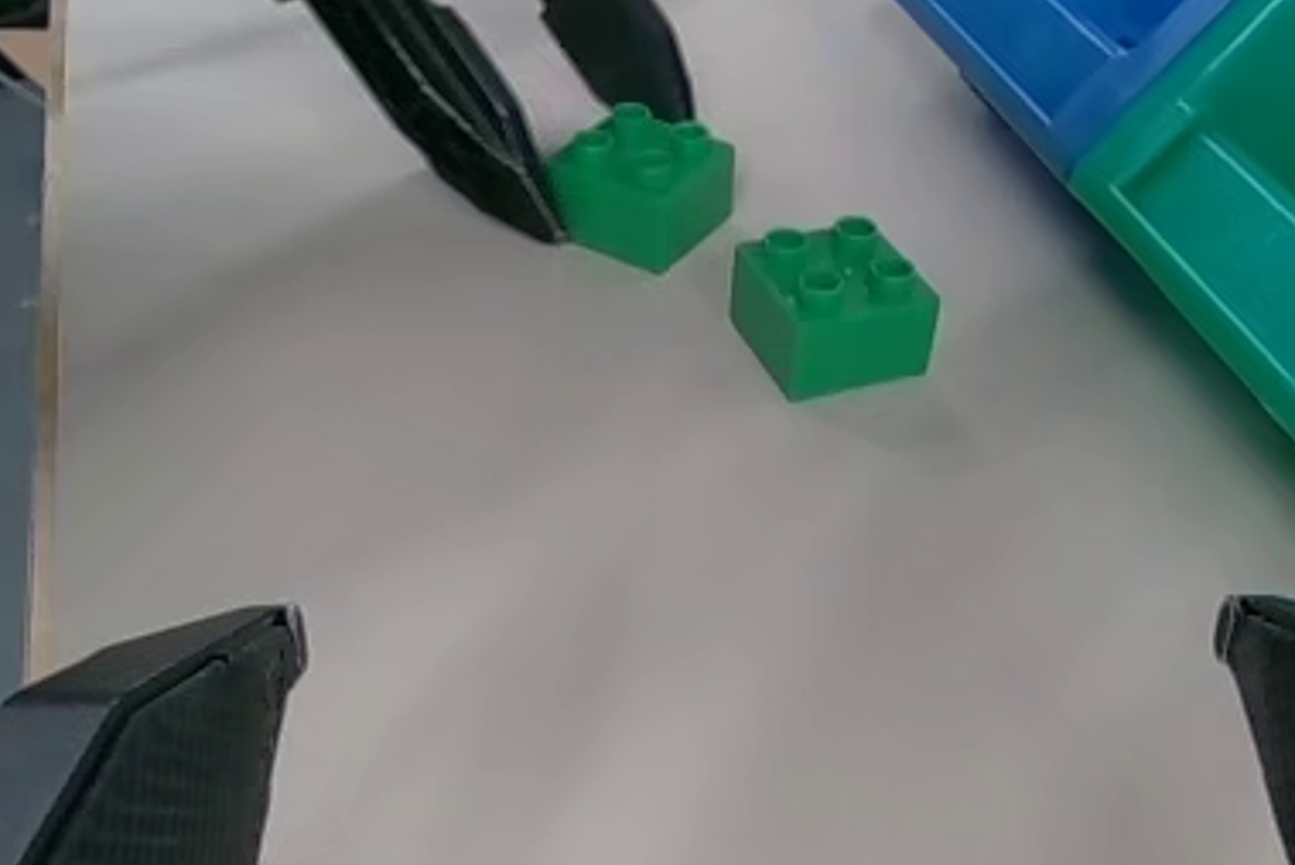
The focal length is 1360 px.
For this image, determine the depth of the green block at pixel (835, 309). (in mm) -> 259 millimetres
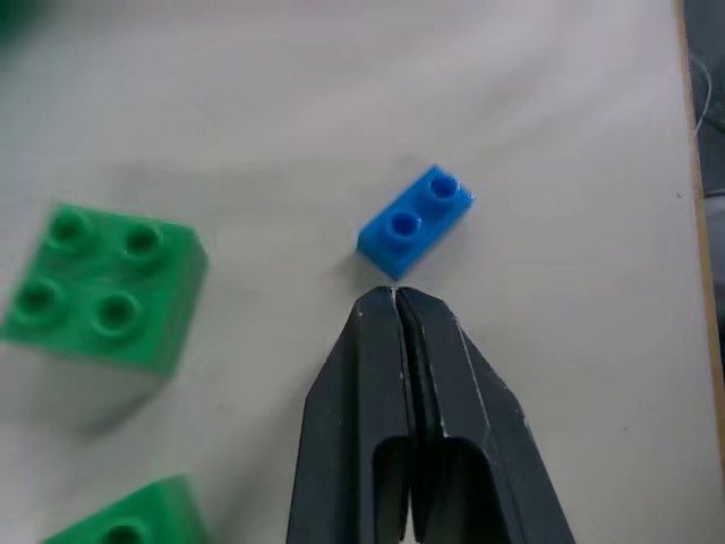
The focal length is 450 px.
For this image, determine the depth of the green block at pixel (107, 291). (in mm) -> 97 millimetres
